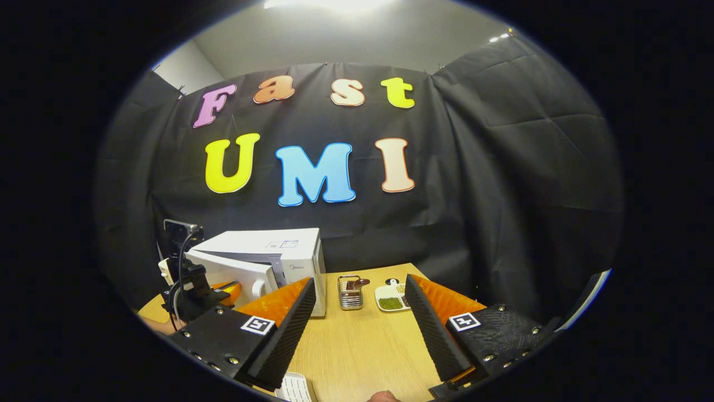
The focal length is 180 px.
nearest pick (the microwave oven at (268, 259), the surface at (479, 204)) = microwave oven at (268, 259)
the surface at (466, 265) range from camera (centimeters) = 78.9
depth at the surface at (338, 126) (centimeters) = 78.1
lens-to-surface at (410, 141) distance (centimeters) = 84.3
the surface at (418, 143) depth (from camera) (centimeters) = 84.8
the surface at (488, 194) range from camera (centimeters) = 69.1
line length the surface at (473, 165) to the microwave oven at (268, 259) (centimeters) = 96.6
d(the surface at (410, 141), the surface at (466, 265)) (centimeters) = 80.5
